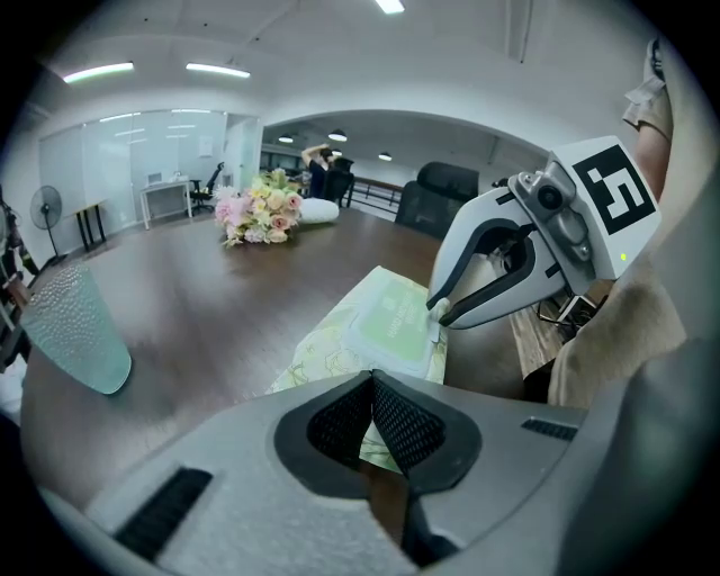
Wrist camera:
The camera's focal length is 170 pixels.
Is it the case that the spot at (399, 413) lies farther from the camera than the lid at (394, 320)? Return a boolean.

False

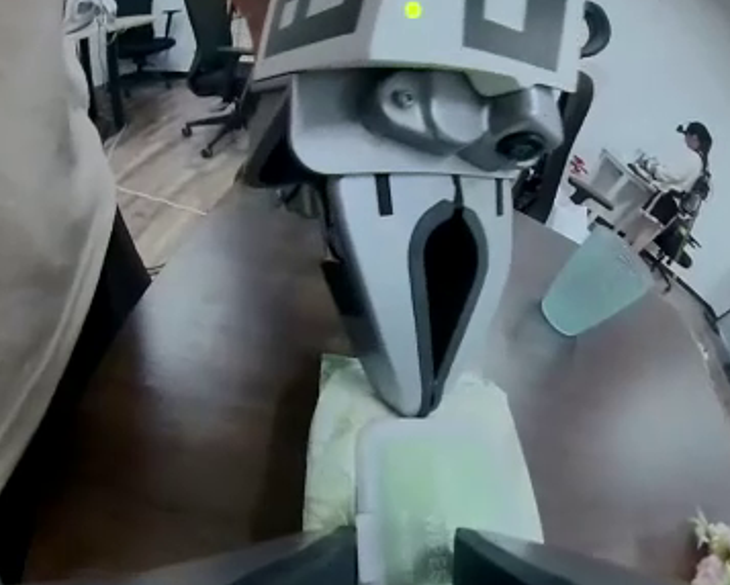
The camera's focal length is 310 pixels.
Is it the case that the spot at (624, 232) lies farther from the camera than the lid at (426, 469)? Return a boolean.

True

